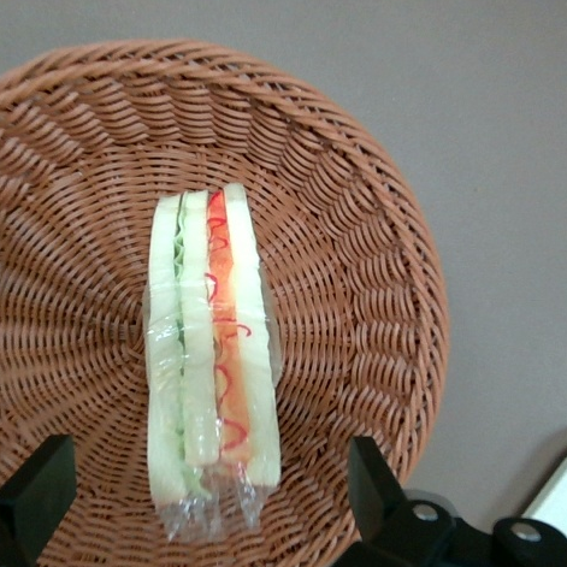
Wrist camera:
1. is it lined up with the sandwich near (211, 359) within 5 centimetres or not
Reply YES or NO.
YES
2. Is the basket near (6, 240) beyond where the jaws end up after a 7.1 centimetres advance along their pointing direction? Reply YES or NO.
YES
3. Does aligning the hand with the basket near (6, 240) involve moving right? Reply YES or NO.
NO
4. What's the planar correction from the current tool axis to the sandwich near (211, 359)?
0.3 centimetres to the left / 2.4 centimetres up
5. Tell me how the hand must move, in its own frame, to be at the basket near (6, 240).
12.5 centimetres to the left / 6.5 centimetres up / 11.2 centimetres forward
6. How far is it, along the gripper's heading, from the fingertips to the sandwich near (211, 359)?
2.2 centimetres
